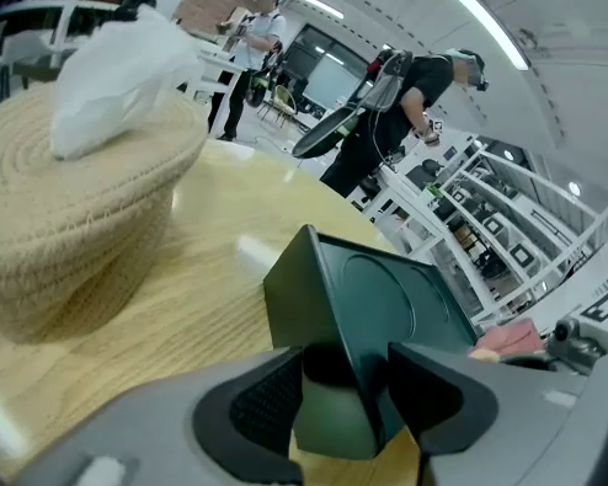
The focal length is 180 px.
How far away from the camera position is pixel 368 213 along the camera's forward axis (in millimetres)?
1046

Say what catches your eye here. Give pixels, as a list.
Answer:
- woven straw basket (57, 219)
- white bag (118, 64)

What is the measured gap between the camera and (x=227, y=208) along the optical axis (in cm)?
21.9

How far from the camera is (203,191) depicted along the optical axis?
0.709 feet

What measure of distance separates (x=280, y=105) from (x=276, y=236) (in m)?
3.849

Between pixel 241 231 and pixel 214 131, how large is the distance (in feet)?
6.867

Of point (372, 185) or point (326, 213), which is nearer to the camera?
point (326, 213)

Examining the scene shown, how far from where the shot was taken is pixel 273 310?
15.4cm

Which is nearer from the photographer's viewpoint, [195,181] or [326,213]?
[195,181]

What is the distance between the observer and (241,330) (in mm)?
141

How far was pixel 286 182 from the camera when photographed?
0.344m

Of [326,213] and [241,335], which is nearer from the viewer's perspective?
[241,335]

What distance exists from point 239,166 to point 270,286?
0.216 meters

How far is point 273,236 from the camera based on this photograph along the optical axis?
0.760 ft

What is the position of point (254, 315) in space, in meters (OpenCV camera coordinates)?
(-0.044, 0.062, 0.154)

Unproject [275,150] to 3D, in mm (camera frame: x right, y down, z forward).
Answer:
(-441, -1320, 2588)

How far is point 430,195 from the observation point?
4.263 feet

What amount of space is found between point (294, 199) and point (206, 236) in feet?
0.571
